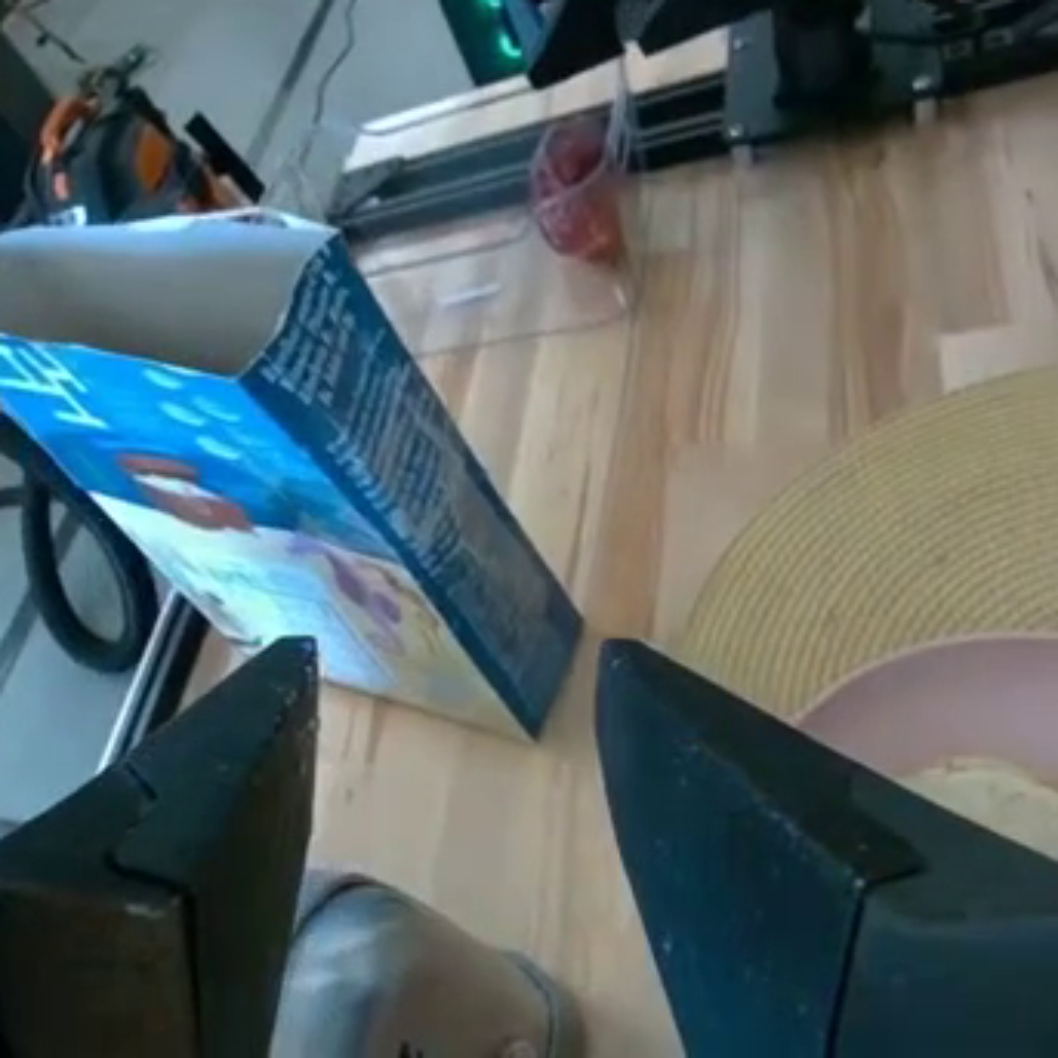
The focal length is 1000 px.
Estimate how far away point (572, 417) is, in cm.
60.4
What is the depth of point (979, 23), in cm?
62.9
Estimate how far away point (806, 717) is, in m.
0.400
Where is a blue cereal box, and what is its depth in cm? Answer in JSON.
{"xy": [183, 347], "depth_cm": 32.8}
